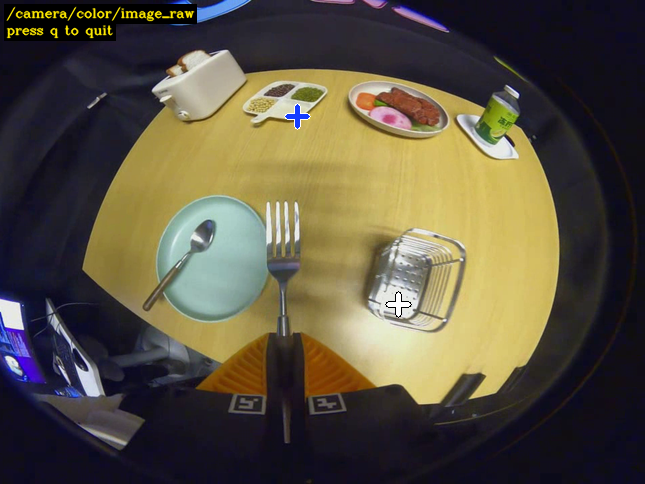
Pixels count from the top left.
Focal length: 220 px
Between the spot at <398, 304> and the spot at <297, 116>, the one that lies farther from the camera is the spot at <297, 116>.
